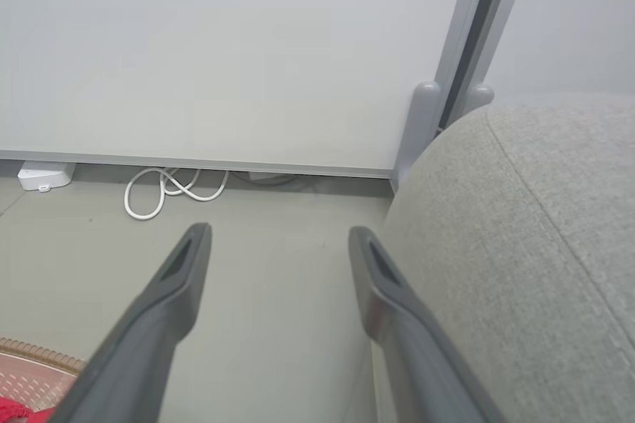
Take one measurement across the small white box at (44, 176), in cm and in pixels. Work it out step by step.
Physical size ≈ 10.4 cm
Endpoints: (17, 175), (71, 178)
Apparent size = sqrt((71 - 17)^2 + (178 - 175)^2) = 54 px
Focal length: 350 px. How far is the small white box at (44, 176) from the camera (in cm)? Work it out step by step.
Depth = focal length * physical size / apparent size = 350 * 10.4 / 54 = 67.4 cm
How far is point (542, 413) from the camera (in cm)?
12.4
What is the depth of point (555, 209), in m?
0.16
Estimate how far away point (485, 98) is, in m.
0.54
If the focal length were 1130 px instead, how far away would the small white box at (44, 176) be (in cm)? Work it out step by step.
Depth = focal length * physical size / apparent size = 1130 * 10.4 / 54 = 217.6 cm
